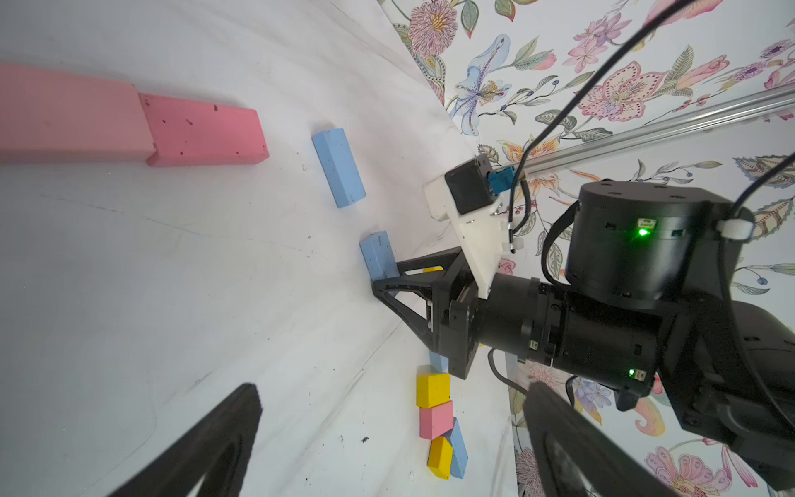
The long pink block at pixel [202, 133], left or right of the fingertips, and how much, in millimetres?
From here, 101mm to the left.
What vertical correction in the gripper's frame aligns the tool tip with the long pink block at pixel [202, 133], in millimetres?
The up/down move of the end effector in its own frame that lines it up with the long pink block at pixel [202, 133] is 70mm up.
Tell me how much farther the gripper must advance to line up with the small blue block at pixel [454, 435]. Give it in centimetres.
Approximately 14.2cm.
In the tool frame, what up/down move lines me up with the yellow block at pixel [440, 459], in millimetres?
The up/down move of the end effector in its own frame that lines it up with the yellow block at pixel [440, 459] is 250mm down.
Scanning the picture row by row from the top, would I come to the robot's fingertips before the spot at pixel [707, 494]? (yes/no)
Yes.
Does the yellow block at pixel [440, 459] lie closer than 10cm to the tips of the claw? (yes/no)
No
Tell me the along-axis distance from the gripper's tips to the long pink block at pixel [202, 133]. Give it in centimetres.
The long pink block at pixel [202, 133] is 9.3cm ahead.
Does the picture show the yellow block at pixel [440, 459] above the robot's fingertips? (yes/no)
No.
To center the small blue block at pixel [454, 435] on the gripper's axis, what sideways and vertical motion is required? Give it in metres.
To center the small blue block at pixel [454, 435] on the tool axis, the gripper moves 0.073m to the right and 0.264m down.
